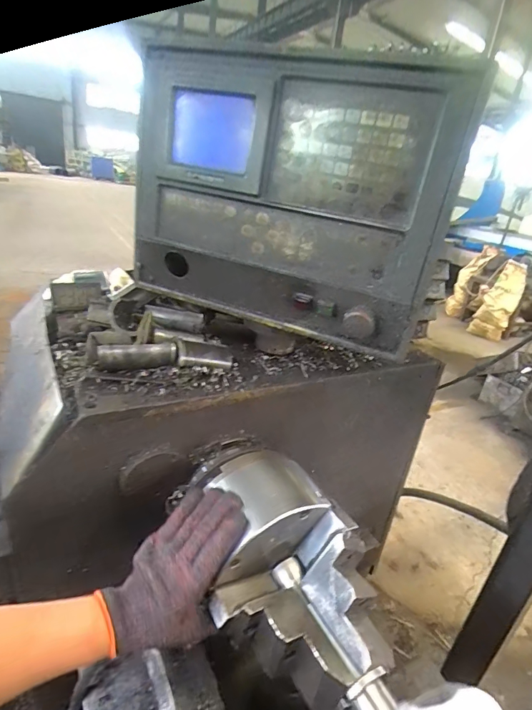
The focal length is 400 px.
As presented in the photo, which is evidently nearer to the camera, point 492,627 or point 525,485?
point 525,485

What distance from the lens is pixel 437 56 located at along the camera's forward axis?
42.9cm

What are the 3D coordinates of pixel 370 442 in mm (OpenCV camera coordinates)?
(212, 178, 824)

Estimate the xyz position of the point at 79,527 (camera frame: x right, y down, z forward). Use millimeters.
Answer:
(-258, 239, 561)

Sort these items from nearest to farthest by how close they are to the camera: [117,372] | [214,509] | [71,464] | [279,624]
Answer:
[279,624], [214,509], [71,464], [117,372]

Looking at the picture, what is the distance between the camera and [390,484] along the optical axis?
91.9 cm

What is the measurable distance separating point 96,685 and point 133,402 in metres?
0.417

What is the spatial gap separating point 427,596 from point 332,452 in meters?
1.265

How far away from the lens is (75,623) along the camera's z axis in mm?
390

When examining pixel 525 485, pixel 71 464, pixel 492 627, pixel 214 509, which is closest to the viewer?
pixel 214 509

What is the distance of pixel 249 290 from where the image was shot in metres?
0.613

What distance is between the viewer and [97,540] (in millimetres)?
574

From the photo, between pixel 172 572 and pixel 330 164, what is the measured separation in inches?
20.02

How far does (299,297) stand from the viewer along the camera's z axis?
56.0cm

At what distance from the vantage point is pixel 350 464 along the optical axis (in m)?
0.825

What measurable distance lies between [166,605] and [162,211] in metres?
0.501

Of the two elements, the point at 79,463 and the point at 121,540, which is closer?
the point at 79,463

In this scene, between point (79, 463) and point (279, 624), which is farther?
point (79, 463)

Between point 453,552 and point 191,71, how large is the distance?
6.483 feet

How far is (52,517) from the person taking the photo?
54.1 cm

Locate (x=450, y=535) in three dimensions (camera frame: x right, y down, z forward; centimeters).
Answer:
(84.3, 82.3, 184.5)

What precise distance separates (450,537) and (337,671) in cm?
172.6

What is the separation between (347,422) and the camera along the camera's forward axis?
0.755 metres
